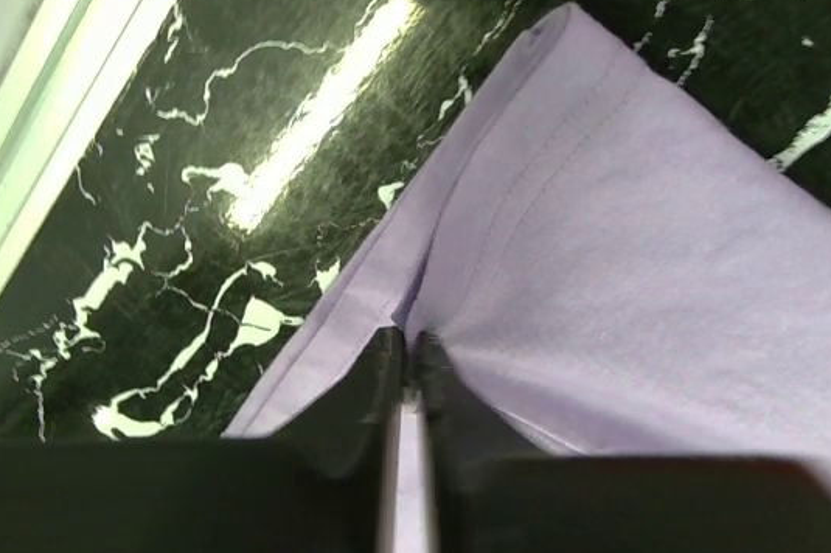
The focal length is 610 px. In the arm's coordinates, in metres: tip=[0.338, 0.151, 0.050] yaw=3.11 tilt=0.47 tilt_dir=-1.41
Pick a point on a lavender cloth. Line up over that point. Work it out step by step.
Lavender cloth: at (618, 274)
Going straight down, the gripper lands at: (422, 290)
Gap right in the picture: about 0.055 m
Gap up in the picture: about 0.010 m
Picture right, in the arm's axes = (cos(yaw), sin(yaw)) = (cos(3.11), sin(3.11)) = (-1.000, 0.032)
Picture up, in the arm's axes = (-sin(yaw), cos(yaw)) = (-0.032, -1.000)
Move = gap right * picture right + gap up * picture up = 0.055 * (-1.000, 0.032) + 0.010 * (-0.032, -1.000) = (-0.055, -0.008) m
New position = tip + move = (0.338, 0.151) + (-0.055, -0.008) = (0.283, 0.143) m
Length of the move = sqrt((-0.055)^2 + (-0.008)^2) = 0.056 m
Lined up to begin with (within 0.02 m)? 0.056 >= 0.02, so no
